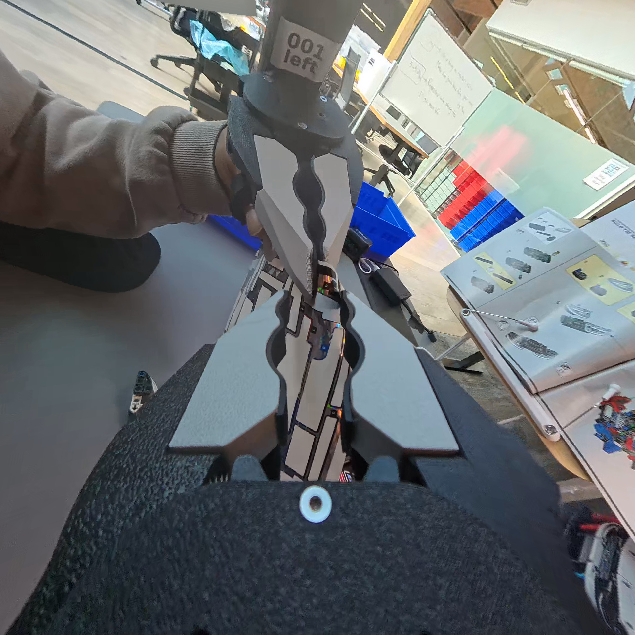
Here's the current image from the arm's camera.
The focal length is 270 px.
sensor-to-surface at (x=586, y=56) distance: 3.28 m
foreground pick, the surface at (x=448, y=195) vs the surface at (x=592, y=81): the surface at (x=592, y=81)
more distant of the surface at (x=594, y=150) / the surface at (x=461, y=62): the surface at (x=594, y=150)
nearer item, the surface at (x=516, y=245) vs the surface at (x=67, y=32): the surface at (x=516, y=245)
3D dist the surface at (x=592, y=81) to the surface at (x=67, y=32): 5.45 m
